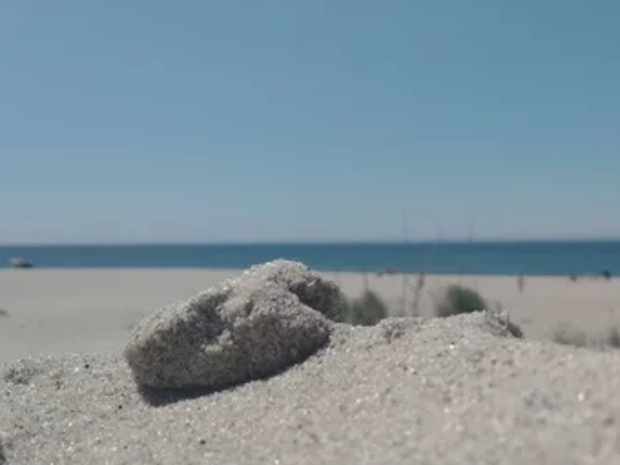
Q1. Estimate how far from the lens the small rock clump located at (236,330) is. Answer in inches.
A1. 11.2 inches

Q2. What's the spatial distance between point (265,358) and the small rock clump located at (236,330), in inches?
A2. 0.3 inches

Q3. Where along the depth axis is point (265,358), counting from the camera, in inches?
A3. 11.1 inches

